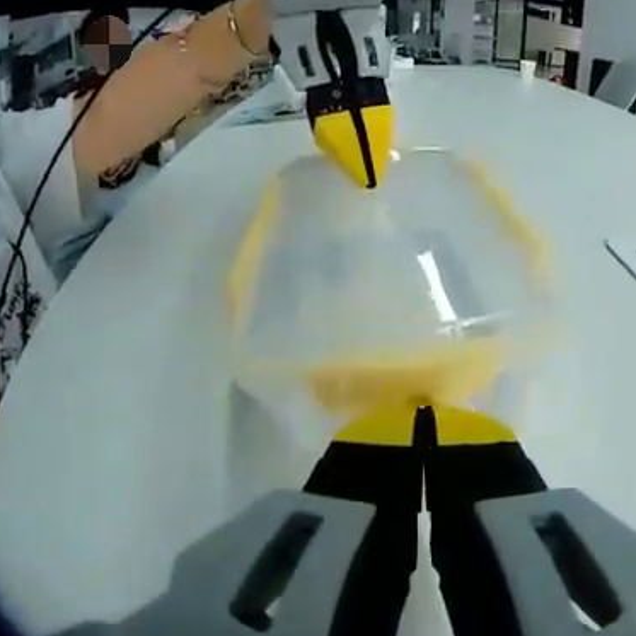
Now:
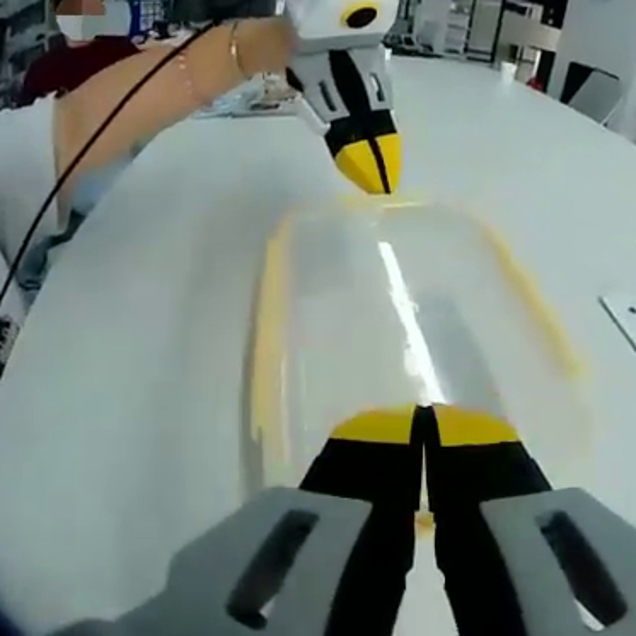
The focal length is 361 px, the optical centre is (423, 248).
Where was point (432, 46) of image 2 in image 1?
[459, 58]
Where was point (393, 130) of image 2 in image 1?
[385, 101]
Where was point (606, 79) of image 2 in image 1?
[627, 69]
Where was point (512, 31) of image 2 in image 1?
[537, 36]
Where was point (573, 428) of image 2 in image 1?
[570, 354]
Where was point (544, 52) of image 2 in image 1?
[568, 52]
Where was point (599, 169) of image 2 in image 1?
[614, 144]
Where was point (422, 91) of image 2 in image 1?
[441, 91]
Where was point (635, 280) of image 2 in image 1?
out of view
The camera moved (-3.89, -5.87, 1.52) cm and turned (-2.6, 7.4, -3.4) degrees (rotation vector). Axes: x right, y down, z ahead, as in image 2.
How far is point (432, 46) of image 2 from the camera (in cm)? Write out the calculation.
Same point in image 1: (459, 58)
Lens distortion: too large to triangulate
Depth by eye ≈ 553.7 cm
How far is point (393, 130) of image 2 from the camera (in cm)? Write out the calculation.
Same point in image 1: (385, 101)
Lens distortion: too large to triangulate
Depth by eye ≈ 26.1 cm
